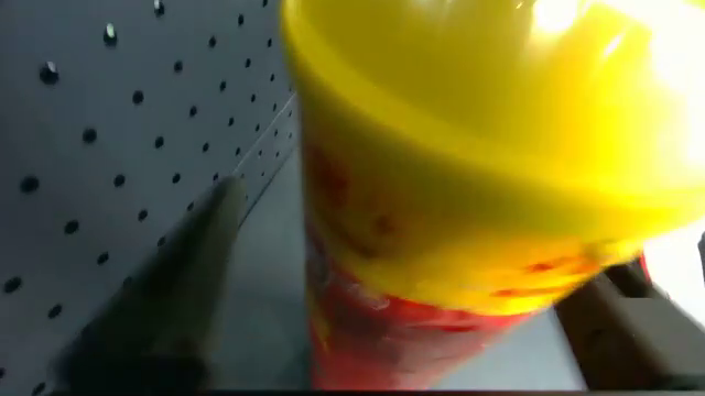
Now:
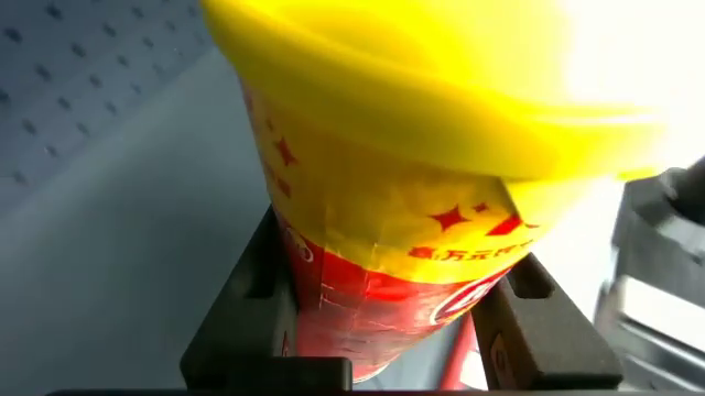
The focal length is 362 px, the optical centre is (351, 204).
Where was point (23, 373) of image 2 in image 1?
out of view
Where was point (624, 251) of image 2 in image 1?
out of view
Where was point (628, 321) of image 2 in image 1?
out of view
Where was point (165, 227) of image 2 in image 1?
out of view
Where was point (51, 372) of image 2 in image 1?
out of view
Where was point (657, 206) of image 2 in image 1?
out of view
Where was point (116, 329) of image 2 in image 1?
out of view
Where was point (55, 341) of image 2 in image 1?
out of view
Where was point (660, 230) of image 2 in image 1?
out of view
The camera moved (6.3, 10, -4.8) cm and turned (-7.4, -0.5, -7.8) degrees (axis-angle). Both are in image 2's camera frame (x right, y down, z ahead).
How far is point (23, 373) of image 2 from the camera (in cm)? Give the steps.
Same point in image 1: out of view, so can't triangulate
Depth by eye ≈ 19.6 cm
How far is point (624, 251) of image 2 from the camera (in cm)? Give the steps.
Same point in image 1: out of view, so can't triangulate
Depth by eye ≈ 43.2 cm
